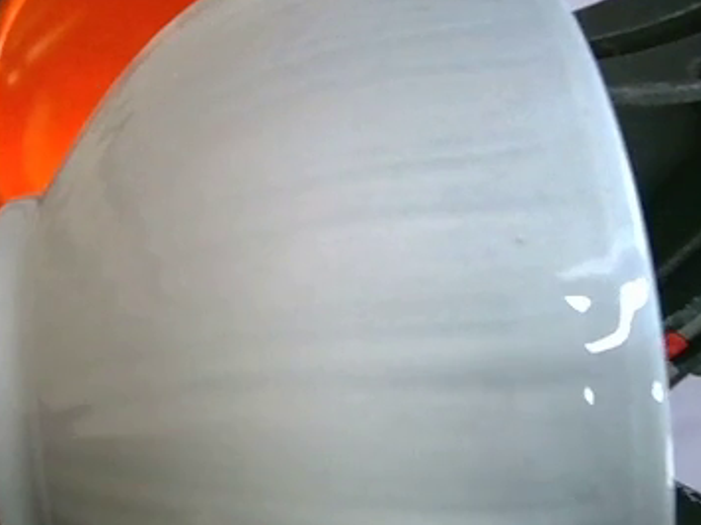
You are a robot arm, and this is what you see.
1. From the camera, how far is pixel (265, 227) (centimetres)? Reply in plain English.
Pixel (265, 227) lies at roughly 7.8 centimeters from the camera.
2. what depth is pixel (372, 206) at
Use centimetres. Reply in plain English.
The range from the camera to pixel (372, 206) is 7.5 centimeters.
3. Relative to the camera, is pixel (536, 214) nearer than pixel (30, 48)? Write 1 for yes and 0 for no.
1
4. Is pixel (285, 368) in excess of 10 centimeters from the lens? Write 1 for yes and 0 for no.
0
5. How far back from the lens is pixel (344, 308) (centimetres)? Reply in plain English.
The distance from the camera to pixel (344, 308) is 7.4 centimeters.
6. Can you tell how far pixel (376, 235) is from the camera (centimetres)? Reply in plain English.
From the lens, pixel (376, 235) is about 7.4 centimeters away.
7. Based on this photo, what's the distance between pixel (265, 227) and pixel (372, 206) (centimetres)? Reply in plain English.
The actual distance between pixel (265, 227) and pixel (372, 206) is close to 1.1 centimeters.
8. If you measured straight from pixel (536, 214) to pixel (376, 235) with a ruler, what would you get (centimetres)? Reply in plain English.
A straight line from pixel (536, 214) to pixel (376, 235) would be 1.3 centimeters long.
